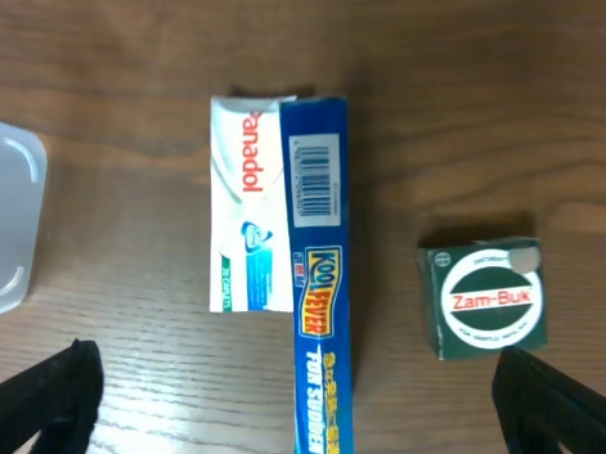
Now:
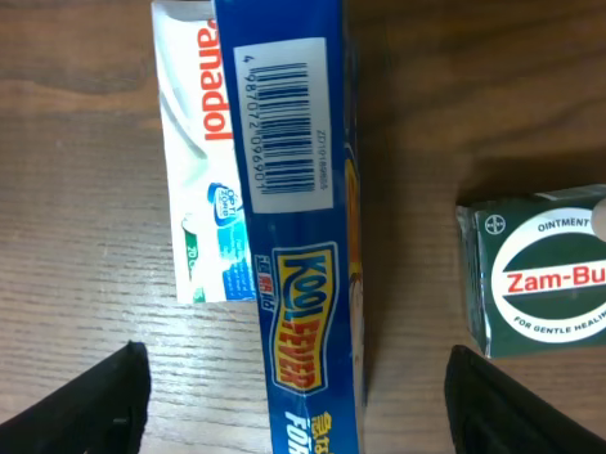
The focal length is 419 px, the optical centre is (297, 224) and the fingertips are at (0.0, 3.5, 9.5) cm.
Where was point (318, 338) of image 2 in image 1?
[329, 302]
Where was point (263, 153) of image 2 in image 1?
[302, 193]
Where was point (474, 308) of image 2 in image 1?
[430, 323]
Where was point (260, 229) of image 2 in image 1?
[298, 236]
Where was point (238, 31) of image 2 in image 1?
[292, 126]
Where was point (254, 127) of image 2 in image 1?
[297, 179]
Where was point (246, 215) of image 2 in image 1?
[289, 229]
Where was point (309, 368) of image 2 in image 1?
[323, 320]
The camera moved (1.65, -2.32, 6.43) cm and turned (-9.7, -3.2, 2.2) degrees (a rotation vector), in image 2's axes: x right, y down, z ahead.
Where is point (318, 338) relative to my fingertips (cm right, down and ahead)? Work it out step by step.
Match in image 1: (329, 302)
Lens distortion: small
Corrected for the turn = (329, 302) rotated by (9.7, 3.2, -2.2) degrees = (354, 229)
Disparity in y = 229 - 338 = -109 px
Pixels from centre = 229 - 224 = 5 px
Depth = (focal length * move down - pixels from centre * move ahead) / disparity = (419 * (-2.32) - 5 * 6.43) / (-109) = (-972.08 - 32.15) / (-109) = -1004.23 / (-109) = 9.2 cm
Right of the camera = (x - centre x) * depth / focal length = (318 - 297) * 9.2 / 419 = 0.5 cm
Down from the camera = (y - centre y) * depth / focal length = (338 - 224) * 9.2 / 419 = 2.5 cm
From the fingertips = (right, down, depth) - fingertips = (0.5, 2.5, 9.2) - (0.0, 3.5, 9.5) = (0.5, -1.0, -0.3) cm
Would closing now pinch that exact spot? maybe
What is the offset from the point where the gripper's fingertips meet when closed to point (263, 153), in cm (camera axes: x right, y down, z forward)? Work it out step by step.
Match in image 1: (302, 193)
Lens distortion: small
Corrected for the turn = (302, 193) rotated by (9.7, 3.2, -2.2) degrees = (323, 119)
Disparity in x = 323 - 263 = 60 px
Pixels from centre = 323 - 297 = 26 px
Depth = (focal length * move right - pixels from centre * move ahead) / disparity = (419 * 1.65 - 26 * 6.43) / 60 = (691.35 - 167.18) / 60 = 524.17 / 60 = 8.7 cm
Right of the camera = (x - centre x) * depth / focal length = (263 - 297) * 8.7 / 419 = -0.7 cm
Down from the camera = (y - centre y) * depth / focal length = (153 - 224) * 8.7 / 419 = -1.5 cm
From the fingertips = (right, down, depth) - fingertips = (-0.7, -1.5, 8.7) - (0.0, 3.5, 9.5) = (-0.7, -5.0, -0.8) cm
Would closing now pinch that exact spot? no
